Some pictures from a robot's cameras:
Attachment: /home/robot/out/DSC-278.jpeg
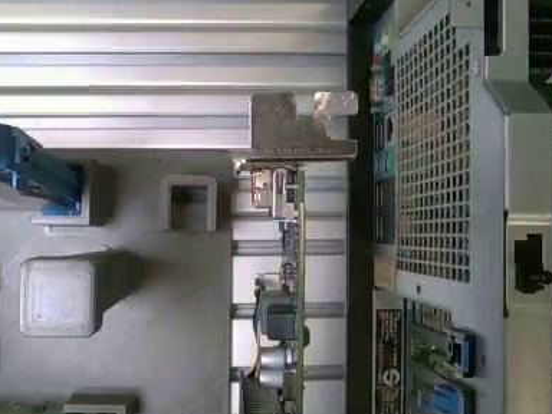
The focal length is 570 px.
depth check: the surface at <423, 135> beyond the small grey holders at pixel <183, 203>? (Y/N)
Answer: N
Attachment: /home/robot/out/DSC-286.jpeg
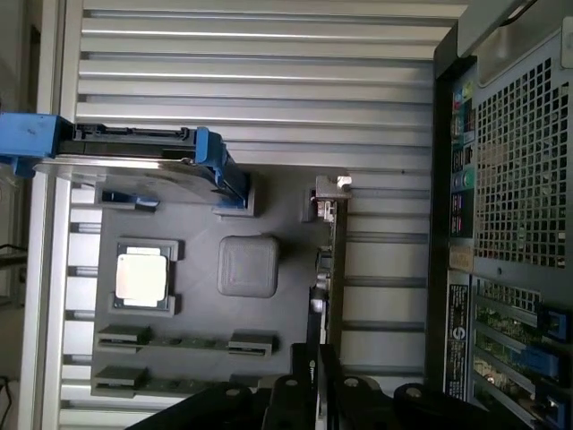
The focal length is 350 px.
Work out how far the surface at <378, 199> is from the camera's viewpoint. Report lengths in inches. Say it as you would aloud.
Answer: thirteen inches
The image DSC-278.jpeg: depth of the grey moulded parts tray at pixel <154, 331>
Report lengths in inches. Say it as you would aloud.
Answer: thirteen inches
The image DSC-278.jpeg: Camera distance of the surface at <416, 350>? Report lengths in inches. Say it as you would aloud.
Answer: thirteen inches
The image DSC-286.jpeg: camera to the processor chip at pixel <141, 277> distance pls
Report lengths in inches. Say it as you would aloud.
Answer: twelve inches
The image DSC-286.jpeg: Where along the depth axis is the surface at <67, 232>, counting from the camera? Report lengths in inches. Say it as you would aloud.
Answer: thirteen inches
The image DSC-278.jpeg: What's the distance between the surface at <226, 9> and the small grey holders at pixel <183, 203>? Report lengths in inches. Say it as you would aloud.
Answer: five inches
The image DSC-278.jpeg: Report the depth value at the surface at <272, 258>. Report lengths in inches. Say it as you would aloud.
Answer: fourteen inches
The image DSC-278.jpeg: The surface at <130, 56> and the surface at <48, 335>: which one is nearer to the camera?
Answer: the surface at <48, 335>
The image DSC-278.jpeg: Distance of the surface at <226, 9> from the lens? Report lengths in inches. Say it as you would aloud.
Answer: fourteen inches
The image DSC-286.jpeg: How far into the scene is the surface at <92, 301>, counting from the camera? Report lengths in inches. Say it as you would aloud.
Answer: twelve inches
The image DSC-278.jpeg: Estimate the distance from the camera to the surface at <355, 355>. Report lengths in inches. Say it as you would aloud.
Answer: thirteen inches
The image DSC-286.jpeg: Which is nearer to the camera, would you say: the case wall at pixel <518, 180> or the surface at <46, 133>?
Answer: the surface at <46, 133>
